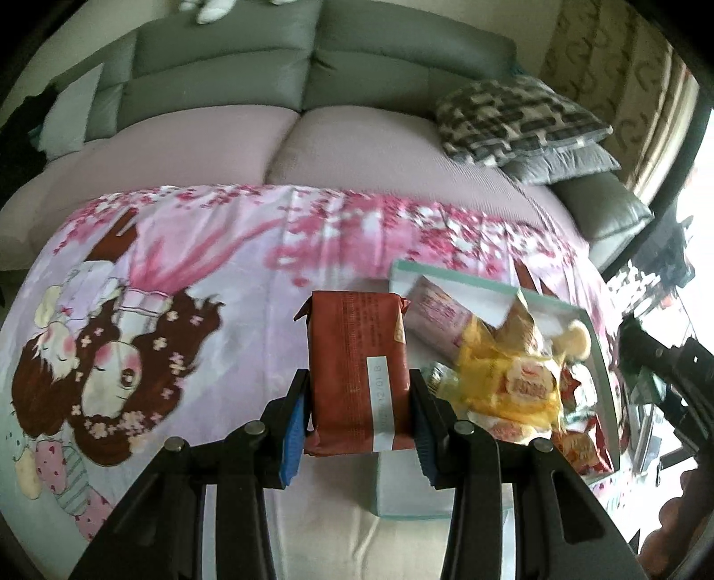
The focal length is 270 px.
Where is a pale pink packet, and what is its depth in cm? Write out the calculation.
Pixel: (439, 319)
Opposite edges: (421, 339), (453, 299)
Apparent size = √((453 − 421)² + (339 − 299)²) = 51 px
True size ≈ 4.6 cm
Distance from the camera = focal length × true size / apparent size = 270 × 4.6 / 51 = 24.4 cm
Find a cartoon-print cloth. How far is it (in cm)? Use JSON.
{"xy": [187, 285], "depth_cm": 24.7}
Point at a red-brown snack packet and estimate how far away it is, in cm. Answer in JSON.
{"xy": [358, 370], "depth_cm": 10.2}
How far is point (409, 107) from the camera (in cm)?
71.9
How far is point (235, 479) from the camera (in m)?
0.053
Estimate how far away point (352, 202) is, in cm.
36.5
